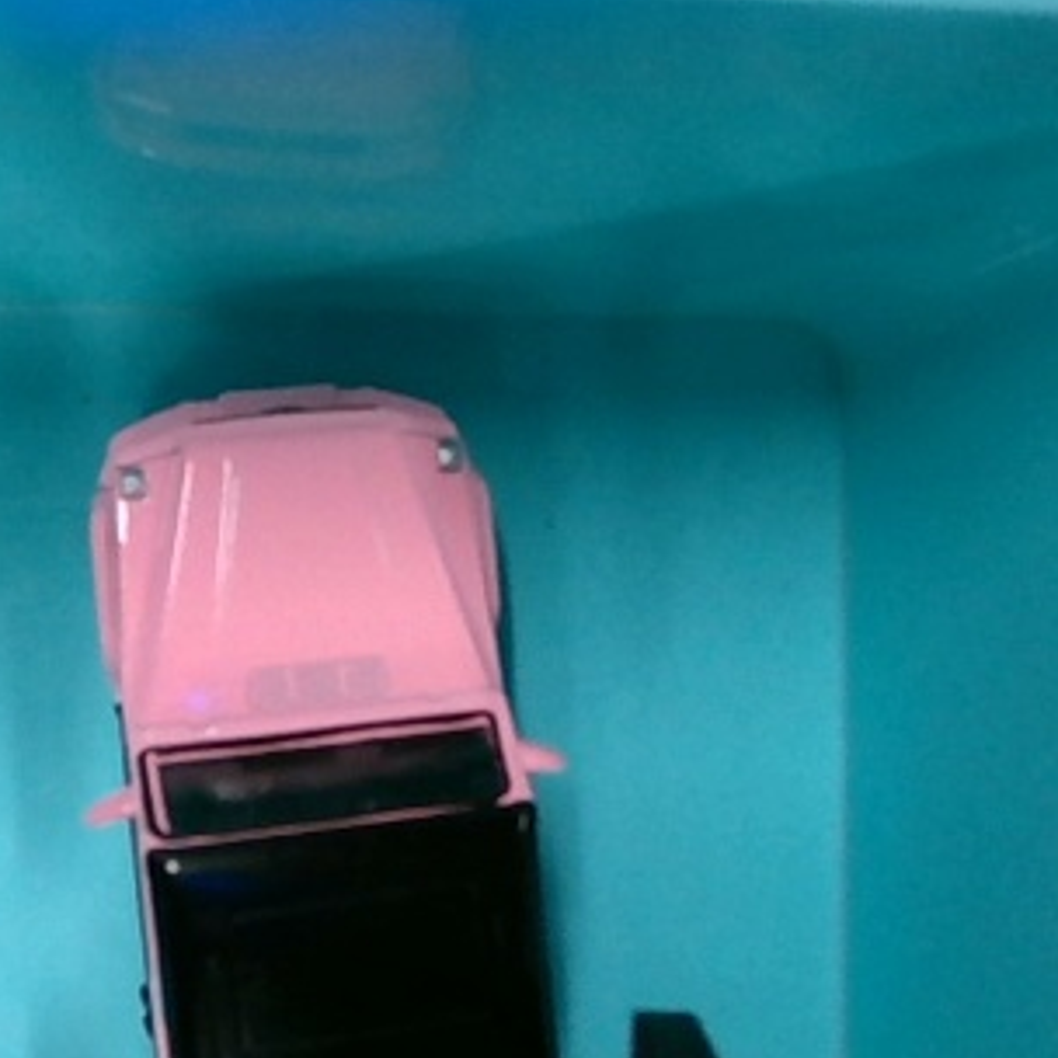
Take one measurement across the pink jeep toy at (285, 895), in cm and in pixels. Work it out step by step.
Real size ≈ 4.5 cm
Opposite edges: (144, 901), (537, 885)
Size in pixels = √((537 - 144)² + (901 - 885)²) = 393 px
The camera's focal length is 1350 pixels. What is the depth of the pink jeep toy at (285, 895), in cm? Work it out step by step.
Depth = focal length · real size / size in pixels = 1350 · 4.5 / 393 = 15.5 cm
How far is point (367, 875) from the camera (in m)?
0.154
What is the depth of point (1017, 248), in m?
0.181
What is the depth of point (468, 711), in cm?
16.0
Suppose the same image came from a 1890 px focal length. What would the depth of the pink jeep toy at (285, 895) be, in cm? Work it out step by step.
Depth = focal length · real size / size in pixels = 1890 · 4.5 / 393 = 21.6 cm
